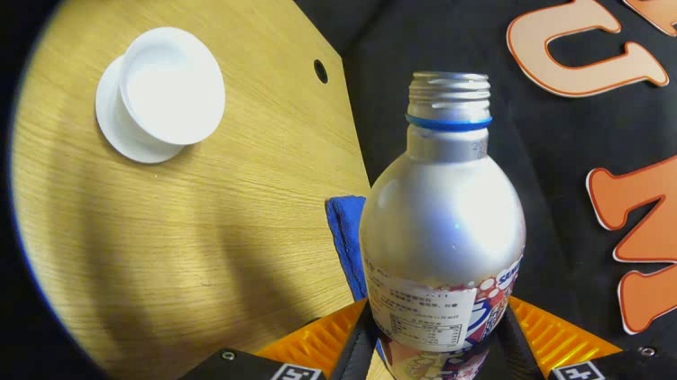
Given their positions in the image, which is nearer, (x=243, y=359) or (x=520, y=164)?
(x=243, y=359)

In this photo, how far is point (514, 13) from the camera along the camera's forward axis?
427 mm

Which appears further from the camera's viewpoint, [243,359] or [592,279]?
[592,279]

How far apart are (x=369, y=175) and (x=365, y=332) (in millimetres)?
477

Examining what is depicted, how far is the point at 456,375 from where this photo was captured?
11.5 centimetres

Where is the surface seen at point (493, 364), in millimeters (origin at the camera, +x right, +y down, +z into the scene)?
(250, 386, 398)

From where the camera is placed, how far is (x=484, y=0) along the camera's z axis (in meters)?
0.47

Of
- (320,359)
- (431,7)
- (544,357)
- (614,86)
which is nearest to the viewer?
(544,357)

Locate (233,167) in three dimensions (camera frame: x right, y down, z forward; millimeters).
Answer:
(-110, -24, 288)

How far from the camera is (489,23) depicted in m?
0.45

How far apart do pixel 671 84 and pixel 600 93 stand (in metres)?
0.19

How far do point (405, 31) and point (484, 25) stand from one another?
0.18m

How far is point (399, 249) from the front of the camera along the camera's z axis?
0.288ft

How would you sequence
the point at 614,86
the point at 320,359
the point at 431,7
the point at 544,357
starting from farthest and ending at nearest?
the point at 431,7 > the point at 614,86 > the point at 320,359 > the point at 544,357

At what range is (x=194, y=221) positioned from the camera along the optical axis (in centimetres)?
22.8

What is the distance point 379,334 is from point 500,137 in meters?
0.42

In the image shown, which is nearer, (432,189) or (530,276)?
(432,189)

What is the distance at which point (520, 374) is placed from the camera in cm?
7.3

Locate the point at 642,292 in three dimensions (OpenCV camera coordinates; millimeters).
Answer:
(445, 207, 236)

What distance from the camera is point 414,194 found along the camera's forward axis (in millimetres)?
87

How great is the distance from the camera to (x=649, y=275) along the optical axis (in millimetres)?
233

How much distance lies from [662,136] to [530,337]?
0.51m

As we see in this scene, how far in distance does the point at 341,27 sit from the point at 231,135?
58.5cm
